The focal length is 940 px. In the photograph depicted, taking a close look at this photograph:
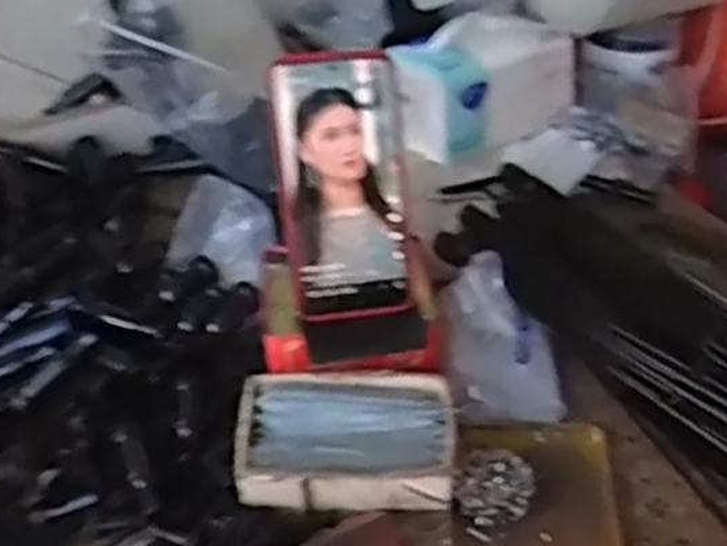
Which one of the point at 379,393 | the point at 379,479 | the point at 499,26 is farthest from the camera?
the point at 499,26

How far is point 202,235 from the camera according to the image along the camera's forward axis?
0.751 m

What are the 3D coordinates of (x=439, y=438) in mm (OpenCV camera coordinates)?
(48, 103, 576)

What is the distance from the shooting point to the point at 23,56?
2.744 feet

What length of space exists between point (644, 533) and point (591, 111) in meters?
0.441

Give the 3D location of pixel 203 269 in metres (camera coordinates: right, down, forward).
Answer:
(-0.116, -0.001, 0.712)

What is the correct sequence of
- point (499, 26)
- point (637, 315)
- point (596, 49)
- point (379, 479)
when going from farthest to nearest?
point (596, 49) → point (499, 26) → point (637, 315) → point (379, 479)

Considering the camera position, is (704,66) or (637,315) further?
(704,66)

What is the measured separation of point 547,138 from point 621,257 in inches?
6.92

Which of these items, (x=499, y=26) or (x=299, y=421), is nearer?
(x=299, y=421)

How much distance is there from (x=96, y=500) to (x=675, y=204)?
549 millimetres

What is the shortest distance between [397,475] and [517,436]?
99 millimetres

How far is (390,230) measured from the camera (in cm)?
61.5

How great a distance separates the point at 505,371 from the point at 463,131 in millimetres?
260

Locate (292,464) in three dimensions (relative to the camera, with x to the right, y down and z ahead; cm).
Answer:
(-4.2, 11.5, 56.6)

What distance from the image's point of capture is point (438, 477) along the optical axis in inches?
22.05

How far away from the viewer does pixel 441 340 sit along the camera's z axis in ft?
2.117

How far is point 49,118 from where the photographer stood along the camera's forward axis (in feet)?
2.874

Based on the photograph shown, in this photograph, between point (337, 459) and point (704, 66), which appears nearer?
point (337, 459)

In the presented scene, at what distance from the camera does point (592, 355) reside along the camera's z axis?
65.4cm

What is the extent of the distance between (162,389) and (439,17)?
458mm

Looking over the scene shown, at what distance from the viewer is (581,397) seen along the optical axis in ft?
2.119

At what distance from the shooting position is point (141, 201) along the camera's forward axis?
819 millimetres
